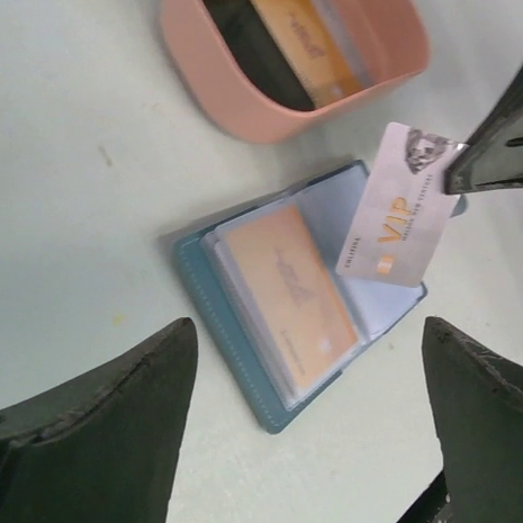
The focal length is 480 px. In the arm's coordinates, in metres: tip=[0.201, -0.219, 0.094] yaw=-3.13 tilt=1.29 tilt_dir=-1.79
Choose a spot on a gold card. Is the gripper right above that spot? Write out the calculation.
Gold card: at (270, 244)
Where the gripper would land: (181, 362)
Offset right in the picture ≈ 0.037 m
Offset up in the picture ≈ 0.062 m
Picture right, in the arm's axes = (cos(yaw), sin(yaw)) = (cos(-3.13), sin(-3.13)) = (-1.000, -0.012)
Picture up, in the arm's axes = (-sin(yaw), cos(yaw)) = (0.012, -1.000)
Move = offset right × picture right + offset up × picture up = 0.037 × (-1.000, -0.012) + 0.062 × (0.012, -1.000) = (-0.036, -0.062) m
Target = tip + move = (0.201, -0.219) + (-0.036, -0.062) = (0.165, -0.281) m
Length of the move = √((-0.036)² + (-0.062)²) = 0.072 m
Lined up (within 0.02 m)? 0.072 ≥ 0.02, so no
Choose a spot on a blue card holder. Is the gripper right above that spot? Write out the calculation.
Blue card holder: at (342, 182)
Where the gripper would land: (181, 362)
Offset right in the picture ≈ 0.089 m
Offset up in the picture ≈ 0.116 m
Picture right, in the arm's axes = (cos(yaw), sin(yaw)) = (cos(-3.13), sin(-3.13)) = (-1.000, -0.012)
Picture up, in the arm's axes = (-sin(yaw), cos(yaw)) = (0.012, -1.000)
Move = offset right × picture right + offset up × picture up = 0.089 × (-1.000, -0.012) + 0.116 × (0.012, -1.000) = (-0.088, -0.117) m
Target = tip + move = (0.201, -0.219) + (-0.088, -0.117) = (0.113, -0.336) m
Length of the move = √((-0.088)² + (-0.117)²) = 0.146 m
Lined up (within 0.02 m)? 0.146 ≥ 0.02, so no
